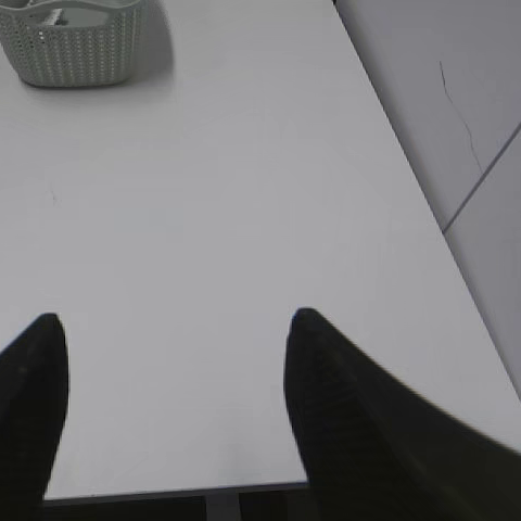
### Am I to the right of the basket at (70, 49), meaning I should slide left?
Yes

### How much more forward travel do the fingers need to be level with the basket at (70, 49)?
I'd say 41.8 centimetres.

